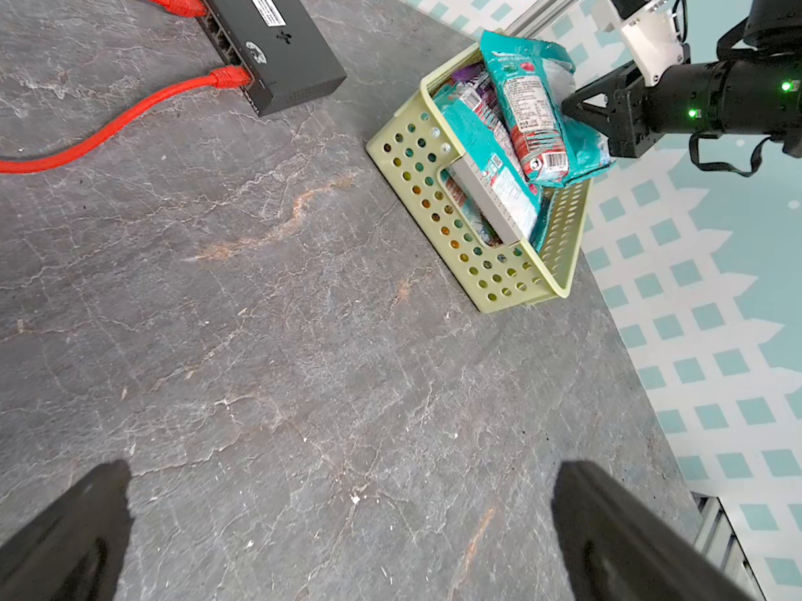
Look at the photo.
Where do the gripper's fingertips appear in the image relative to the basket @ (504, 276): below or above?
Below.

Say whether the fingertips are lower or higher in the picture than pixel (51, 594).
Higher.

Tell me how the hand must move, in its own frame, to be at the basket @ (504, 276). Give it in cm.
14.9 to the right, then 11.6 down, then 27.5 forward

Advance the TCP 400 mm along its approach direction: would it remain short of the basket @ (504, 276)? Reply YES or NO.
NO.

